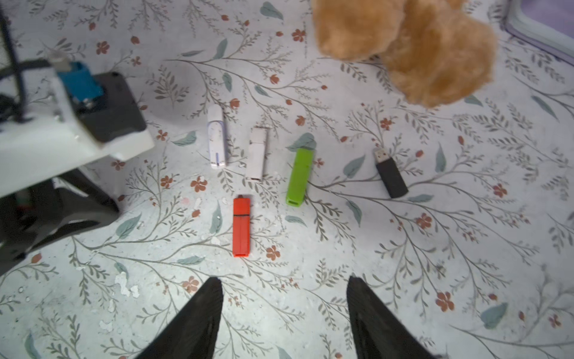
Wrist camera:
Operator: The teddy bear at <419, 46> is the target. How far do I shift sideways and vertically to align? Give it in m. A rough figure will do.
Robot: About 0.10 metres right and 0.10 metres up.
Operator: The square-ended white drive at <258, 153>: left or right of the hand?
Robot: The square-ended white drive at <258, 153>? left.
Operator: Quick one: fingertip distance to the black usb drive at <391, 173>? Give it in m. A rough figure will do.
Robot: Around 0.17 metres to the black usb drive at <391, 173>.
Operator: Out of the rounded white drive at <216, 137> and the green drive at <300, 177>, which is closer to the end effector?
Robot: It would be the green drive.
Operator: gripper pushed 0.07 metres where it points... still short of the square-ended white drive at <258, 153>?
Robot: yes
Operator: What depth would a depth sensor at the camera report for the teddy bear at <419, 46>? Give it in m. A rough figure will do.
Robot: The camera is 0.16 metres from the teddy bear at <419, 46>.
